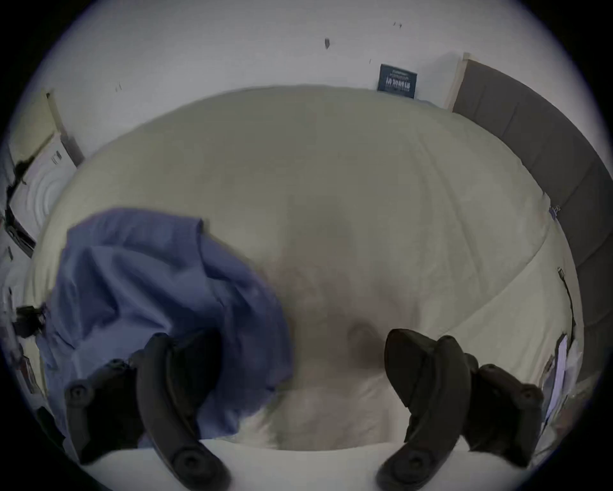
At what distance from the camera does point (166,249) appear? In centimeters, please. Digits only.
14.4

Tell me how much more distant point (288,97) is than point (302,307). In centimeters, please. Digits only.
23.0

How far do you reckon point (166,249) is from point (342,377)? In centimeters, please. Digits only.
19.2

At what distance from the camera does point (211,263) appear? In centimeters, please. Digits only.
13.9

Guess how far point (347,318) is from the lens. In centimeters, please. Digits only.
12.8

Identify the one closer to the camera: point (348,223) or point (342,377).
point (342,377)

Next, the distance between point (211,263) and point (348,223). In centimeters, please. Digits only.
12.7

